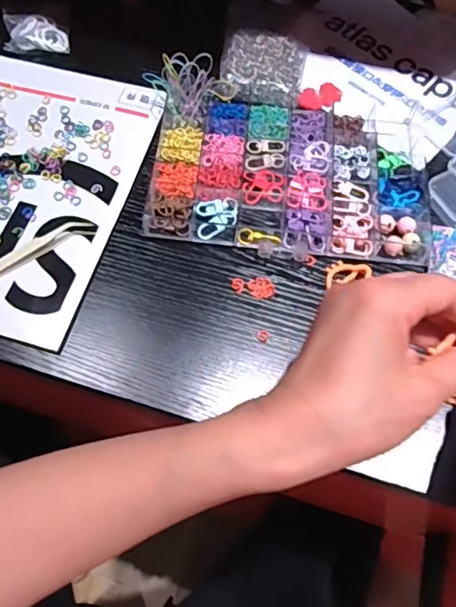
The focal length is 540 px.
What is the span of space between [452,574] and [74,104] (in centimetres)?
49.3

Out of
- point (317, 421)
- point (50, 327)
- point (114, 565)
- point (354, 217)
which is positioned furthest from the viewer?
point (114, 565)

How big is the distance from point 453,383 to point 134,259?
0.224 metres

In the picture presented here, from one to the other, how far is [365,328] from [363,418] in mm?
42

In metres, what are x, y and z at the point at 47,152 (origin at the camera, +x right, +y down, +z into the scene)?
(-0.146, -0.122, 0.421)

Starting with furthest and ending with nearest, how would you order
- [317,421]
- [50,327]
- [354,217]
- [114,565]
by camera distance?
[114,565]
[354,217]
[50,327]
[317,421]

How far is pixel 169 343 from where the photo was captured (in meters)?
0.372

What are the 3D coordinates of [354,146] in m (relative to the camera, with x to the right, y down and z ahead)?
(0.102, -0.128, 0.437)

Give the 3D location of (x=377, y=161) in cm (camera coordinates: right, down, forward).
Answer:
(11.9, -11.4, 43.1)

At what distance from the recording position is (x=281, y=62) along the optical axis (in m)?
0.457

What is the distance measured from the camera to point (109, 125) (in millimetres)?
431

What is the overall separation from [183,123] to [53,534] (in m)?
0.317

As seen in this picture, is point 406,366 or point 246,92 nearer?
point 406,366

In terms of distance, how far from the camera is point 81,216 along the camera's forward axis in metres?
0.402

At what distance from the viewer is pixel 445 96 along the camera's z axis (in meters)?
0.464

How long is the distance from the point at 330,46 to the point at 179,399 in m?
0.345

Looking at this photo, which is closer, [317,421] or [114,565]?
[317,421]

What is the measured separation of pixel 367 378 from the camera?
258mm

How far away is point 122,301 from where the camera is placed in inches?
14.85

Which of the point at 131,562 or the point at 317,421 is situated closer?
the point at 317,421

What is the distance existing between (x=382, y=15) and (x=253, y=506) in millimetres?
542

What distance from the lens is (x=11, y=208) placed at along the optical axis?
1.322 feet

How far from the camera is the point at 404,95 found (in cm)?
46.4
